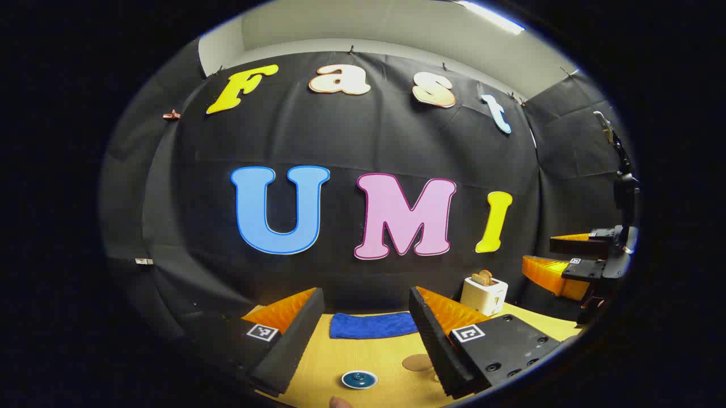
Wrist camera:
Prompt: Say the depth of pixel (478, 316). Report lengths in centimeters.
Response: Estimated at 7.4cm.

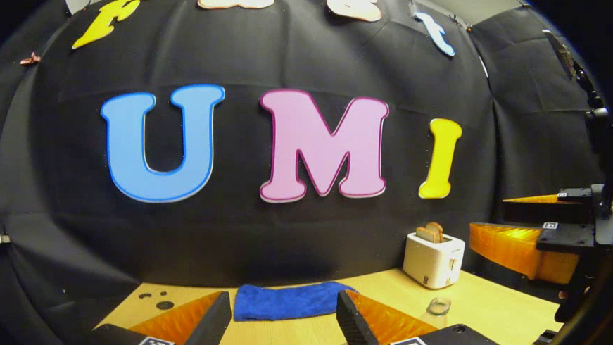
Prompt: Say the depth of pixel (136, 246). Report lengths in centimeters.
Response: Estimated at 48.7cm.

